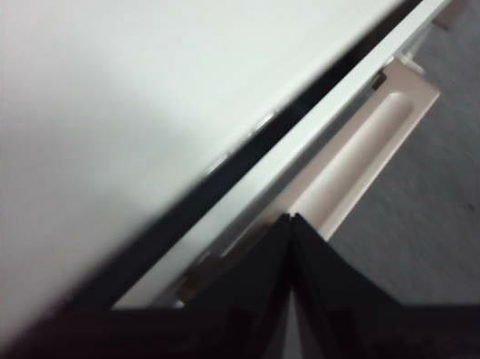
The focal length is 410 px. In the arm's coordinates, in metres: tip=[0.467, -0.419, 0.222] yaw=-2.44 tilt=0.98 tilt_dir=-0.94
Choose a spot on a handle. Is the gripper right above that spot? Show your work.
Handle: at (364, 158)
Where the gripper would land: (260, 354)
Gap right in the picture: about 0.027 m
Gap up in the picture: about 0.036 m
Picture right, in the arm's axes = (cos(yaw), sin(yaw)) = (cos(-2.44), sin(-2.44)) = (-0.764, -0.645)
Picture up, in the arm's axes = (-sin(yaw), cos(yaw)) = (0.645, -0.764)
Move = gap right * picture right + gap up * picture up = 0.027 * (-0.764, -0.645) + 0.036 * (0.645, -0.764) = (0.003, -0.045) m
Goal = tip + move = (0.467, -0.419) + (0.003, -0.045) = (0.470, -0.464) m
Distance to move = sqrt(0.003^2 + (-0.045)^2) = 0.045 m
Lined up (within 0.02 m)? 0.045 >= 0.02, so no
